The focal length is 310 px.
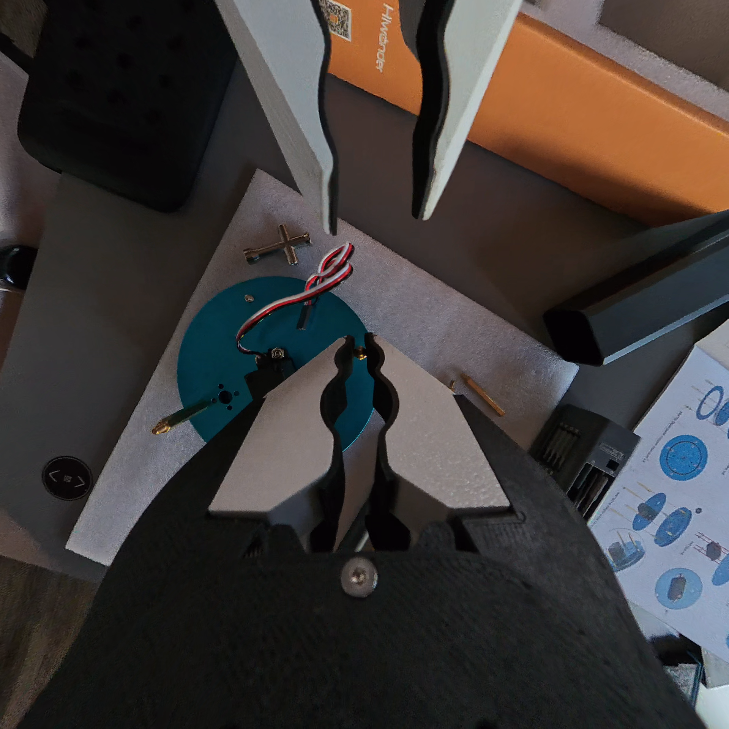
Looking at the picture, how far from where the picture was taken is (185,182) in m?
0.198

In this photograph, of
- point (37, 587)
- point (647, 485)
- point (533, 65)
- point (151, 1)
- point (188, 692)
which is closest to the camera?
point (188, 692)

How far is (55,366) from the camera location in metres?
0.218

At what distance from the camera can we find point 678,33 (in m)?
0.180

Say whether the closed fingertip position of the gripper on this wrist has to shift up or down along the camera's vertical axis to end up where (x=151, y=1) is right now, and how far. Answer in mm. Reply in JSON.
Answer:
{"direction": "up", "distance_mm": 196}

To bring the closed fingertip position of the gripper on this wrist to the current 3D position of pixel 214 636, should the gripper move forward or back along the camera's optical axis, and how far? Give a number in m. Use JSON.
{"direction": "back", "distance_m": 0.109}

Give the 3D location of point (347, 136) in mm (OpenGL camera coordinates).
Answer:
(-12, 158, -212)

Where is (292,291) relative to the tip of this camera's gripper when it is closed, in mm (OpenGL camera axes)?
(-41, 30, -27)

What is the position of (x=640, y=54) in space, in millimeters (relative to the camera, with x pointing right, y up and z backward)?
(135, 152, -150)

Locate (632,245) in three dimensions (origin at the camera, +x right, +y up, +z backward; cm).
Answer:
(20.6, 9.2, -23.5)

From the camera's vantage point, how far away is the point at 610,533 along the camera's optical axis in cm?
26.4

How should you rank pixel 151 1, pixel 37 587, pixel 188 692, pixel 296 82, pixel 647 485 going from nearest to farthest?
pixel 188 692 < pixel 296 82 < pixel 151 1 < pixel 647 485 < pixel 37 587

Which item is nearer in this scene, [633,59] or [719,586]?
[633,59]

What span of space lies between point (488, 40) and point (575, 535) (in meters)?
0.120

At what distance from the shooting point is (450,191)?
0.726ft

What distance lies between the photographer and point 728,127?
0.476 ft

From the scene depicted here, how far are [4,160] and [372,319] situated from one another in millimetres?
274

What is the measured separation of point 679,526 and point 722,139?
0.952 feet

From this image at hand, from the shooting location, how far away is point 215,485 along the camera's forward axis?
69 millimetres

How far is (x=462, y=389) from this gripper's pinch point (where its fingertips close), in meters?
0.119

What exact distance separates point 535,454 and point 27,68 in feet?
2.165

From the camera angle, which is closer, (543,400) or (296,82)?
(296,82)

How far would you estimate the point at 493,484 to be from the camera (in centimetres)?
6.9

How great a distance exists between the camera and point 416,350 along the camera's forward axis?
0.760ft

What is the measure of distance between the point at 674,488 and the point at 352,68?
1.321ft

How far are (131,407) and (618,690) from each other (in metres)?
0.276

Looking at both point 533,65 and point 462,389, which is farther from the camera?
point 462,389
